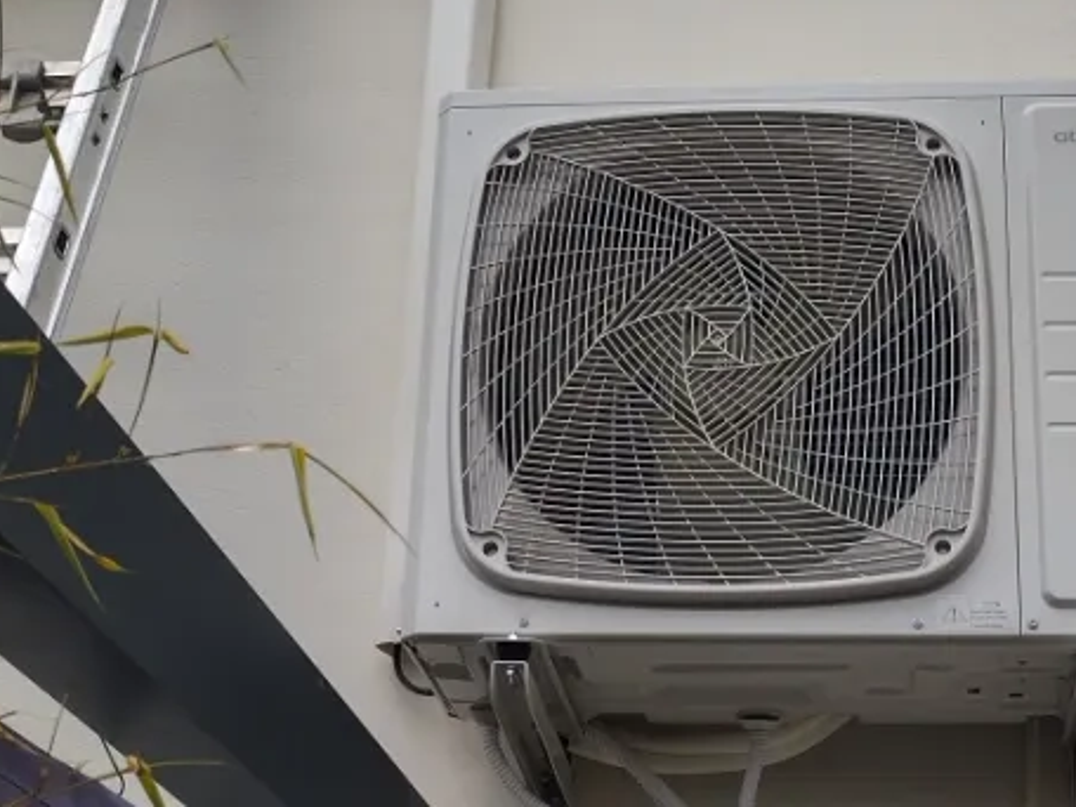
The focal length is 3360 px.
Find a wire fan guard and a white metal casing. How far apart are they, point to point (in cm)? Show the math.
Wire fan guard: pixel (723, 357), depth ≈ 328.5 cm
White metal casing: pixel (1048, 442), depth ≈ 325.9 cm
Gap in the image plane ≈ 32.5 cm
Depth gap = 328.5 − 325.9 = 2.6 cm
Straight-line distance = √(gap in the image plane² + depth gap²) = √(32.5² + 2.6²) = 32.6 cm
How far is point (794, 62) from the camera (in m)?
3.901
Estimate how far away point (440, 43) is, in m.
3.891
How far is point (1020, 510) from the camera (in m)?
3.234
